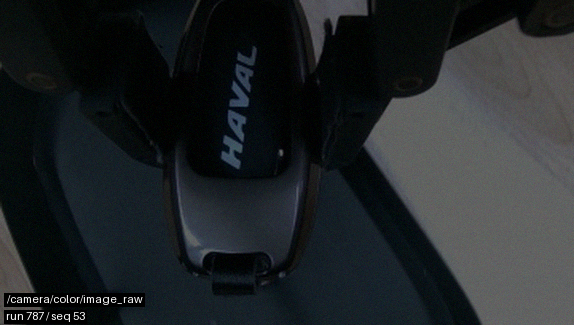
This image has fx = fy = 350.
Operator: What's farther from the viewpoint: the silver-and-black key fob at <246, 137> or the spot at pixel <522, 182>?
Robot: the spot at pixel <522, 182>
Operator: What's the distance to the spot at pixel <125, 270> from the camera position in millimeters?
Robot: 181mm
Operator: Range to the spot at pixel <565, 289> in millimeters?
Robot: 167mm
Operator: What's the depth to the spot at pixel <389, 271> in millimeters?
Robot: 173mm
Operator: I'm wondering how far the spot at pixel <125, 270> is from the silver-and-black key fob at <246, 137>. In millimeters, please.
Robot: 138mm
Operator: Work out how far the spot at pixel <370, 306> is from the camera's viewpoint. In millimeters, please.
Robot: 170mm
